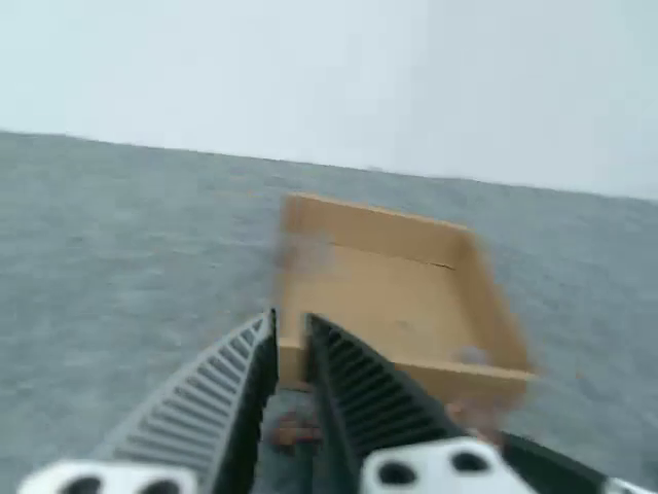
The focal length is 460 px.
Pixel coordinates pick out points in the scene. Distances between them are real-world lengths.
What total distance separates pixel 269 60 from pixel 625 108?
1.537 feet

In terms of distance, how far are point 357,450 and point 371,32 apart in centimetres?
46.9

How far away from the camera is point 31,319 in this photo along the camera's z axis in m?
0.266

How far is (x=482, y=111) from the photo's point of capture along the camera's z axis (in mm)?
562

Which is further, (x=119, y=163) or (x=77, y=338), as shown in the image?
(x=119, y=163)

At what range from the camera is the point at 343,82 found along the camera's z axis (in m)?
0.498

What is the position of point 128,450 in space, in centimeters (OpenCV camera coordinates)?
(-3.2, 3.2, 7.4)

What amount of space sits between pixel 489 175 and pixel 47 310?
20.81 inches

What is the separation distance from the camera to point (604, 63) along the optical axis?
55.5cm

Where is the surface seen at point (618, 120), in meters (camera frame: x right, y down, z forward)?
(0.386, -0.172, 0.618)

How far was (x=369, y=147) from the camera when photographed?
55.3 centimetres

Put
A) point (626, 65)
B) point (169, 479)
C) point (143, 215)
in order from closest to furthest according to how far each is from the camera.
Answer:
point (169, 479) < point (143, 215) < point (626, 65)

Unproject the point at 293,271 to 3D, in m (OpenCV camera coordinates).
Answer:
(-0.025, 0.015, 0.346)

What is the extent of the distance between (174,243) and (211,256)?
3.0cm

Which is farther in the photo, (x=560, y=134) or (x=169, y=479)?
(x=560, y=134)

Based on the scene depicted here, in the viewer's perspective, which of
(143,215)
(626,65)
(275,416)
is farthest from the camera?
(626,65)

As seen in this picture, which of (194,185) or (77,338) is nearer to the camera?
(77,338)

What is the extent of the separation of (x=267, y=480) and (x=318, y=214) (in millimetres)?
209

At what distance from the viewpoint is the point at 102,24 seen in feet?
1.336

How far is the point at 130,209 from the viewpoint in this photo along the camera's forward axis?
0.362 m

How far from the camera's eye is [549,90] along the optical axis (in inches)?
22.19

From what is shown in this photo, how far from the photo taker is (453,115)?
55.8 cm

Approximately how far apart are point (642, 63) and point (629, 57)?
0.080ft
